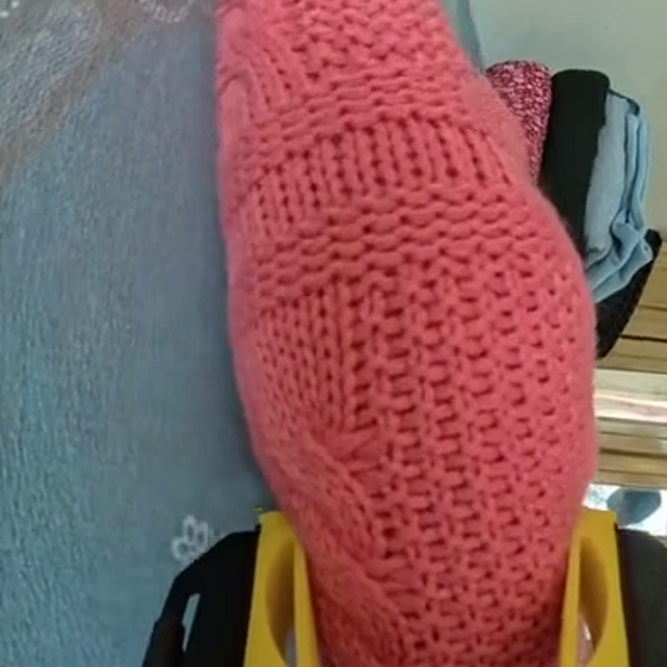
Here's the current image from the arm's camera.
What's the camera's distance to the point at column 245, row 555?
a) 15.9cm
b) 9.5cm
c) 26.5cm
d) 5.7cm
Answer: b
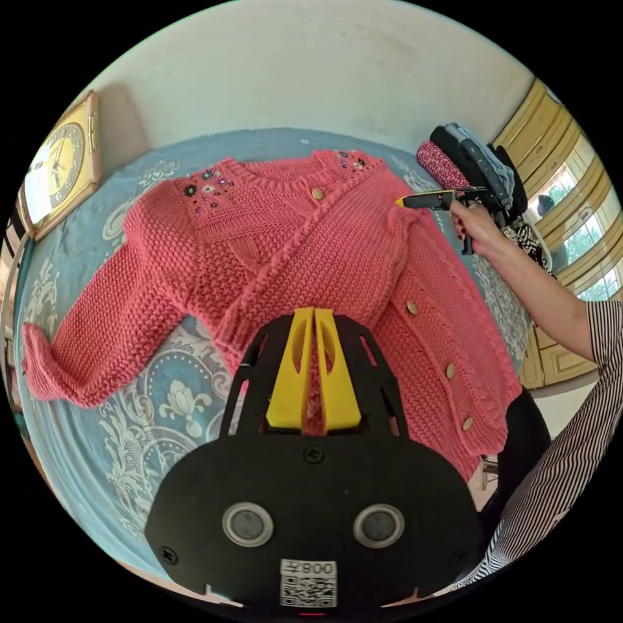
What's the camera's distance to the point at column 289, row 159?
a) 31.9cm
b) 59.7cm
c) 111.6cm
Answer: a
